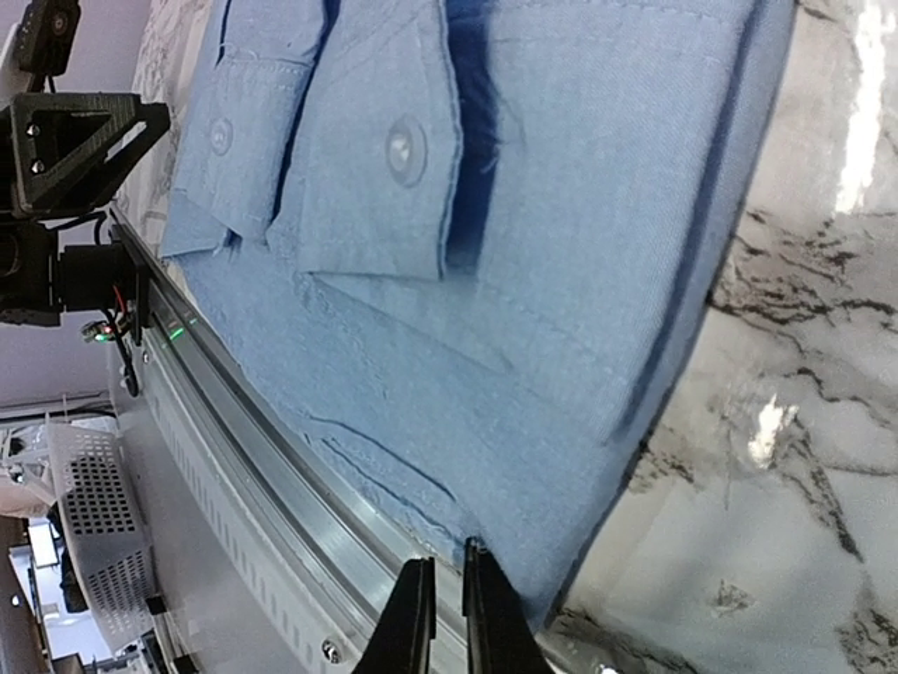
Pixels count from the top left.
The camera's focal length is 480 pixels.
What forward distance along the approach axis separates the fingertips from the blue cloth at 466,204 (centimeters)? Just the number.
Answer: 2.3
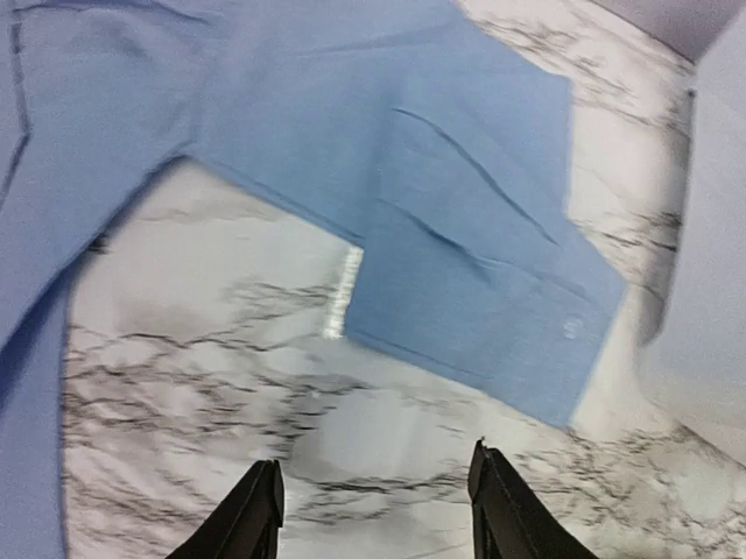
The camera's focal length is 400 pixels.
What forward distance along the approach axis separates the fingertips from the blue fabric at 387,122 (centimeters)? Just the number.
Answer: 16.2
